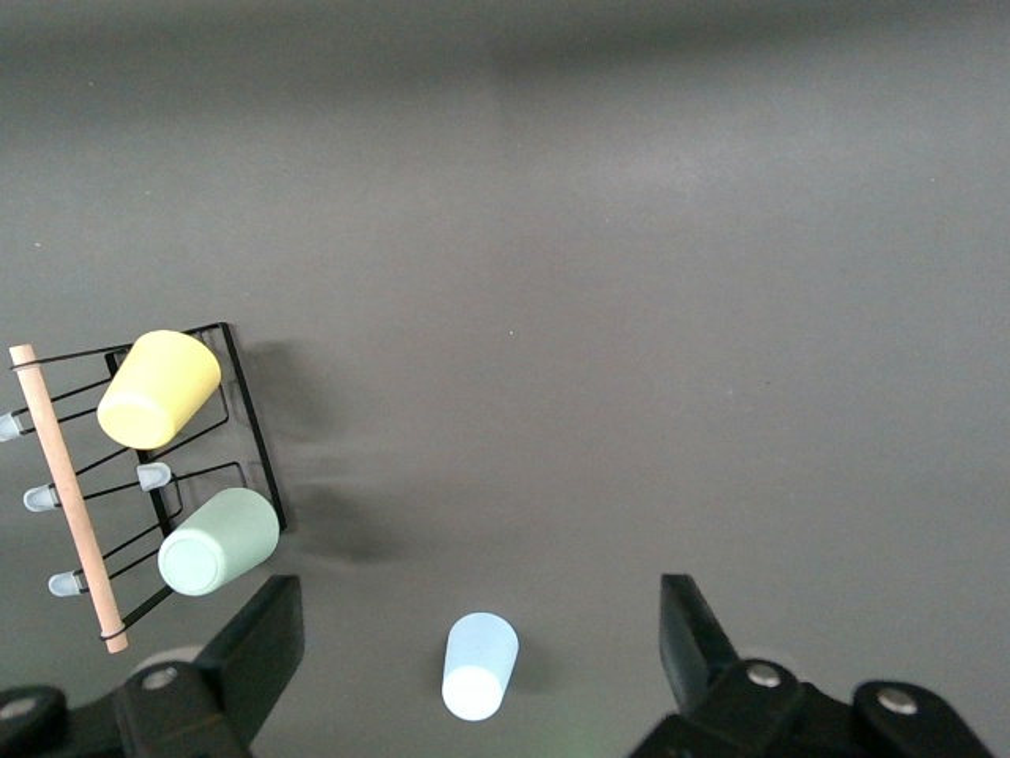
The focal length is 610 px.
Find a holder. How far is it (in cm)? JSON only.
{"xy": [150, 480], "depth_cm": 48.8}
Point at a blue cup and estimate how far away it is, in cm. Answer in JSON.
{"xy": [477, 664], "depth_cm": 57.4}
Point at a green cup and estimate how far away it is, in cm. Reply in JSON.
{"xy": [215, 540], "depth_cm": 49.5}
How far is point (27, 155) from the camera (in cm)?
60.1
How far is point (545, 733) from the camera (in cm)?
67.0
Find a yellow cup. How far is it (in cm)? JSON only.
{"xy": [155, 389], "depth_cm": 48.6}
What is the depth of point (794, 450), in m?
0.60
